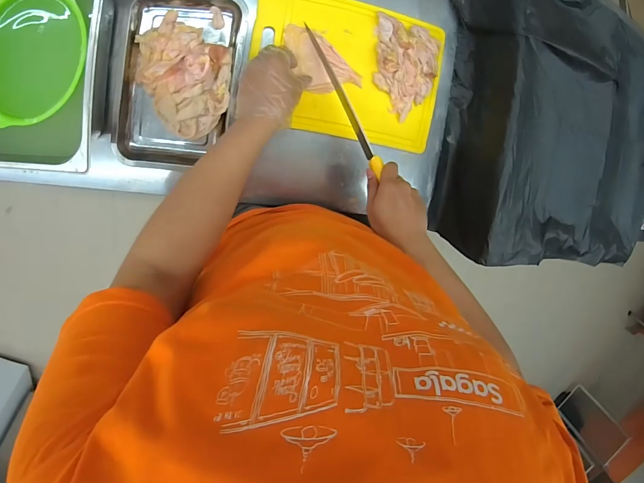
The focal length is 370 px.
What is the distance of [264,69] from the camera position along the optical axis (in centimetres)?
48.5

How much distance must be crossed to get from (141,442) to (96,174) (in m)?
0.537

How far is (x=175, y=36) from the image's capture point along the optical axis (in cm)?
48.3

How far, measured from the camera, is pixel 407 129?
0.648 meters

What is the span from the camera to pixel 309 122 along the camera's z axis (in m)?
0.620

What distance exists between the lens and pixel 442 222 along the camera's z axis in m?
0.737

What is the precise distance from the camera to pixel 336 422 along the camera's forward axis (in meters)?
0.205

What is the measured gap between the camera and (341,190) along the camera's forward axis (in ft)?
2.304

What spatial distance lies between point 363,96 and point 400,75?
0.253 ft

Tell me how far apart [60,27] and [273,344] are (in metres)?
0.527

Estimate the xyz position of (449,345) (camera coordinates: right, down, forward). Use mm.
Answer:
(105, 85, 279)

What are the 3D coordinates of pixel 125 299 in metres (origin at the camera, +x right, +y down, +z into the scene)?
(-0.177, 0.057, 0.303)

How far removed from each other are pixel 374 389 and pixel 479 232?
483 mm

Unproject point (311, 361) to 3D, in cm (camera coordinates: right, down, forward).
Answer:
(-0.5, 8.0, 23.8)

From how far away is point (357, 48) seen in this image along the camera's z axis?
1.857 ft

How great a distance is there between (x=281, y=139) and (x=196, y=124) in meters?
0.152

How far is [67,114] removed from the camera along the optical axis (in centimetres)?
41.9
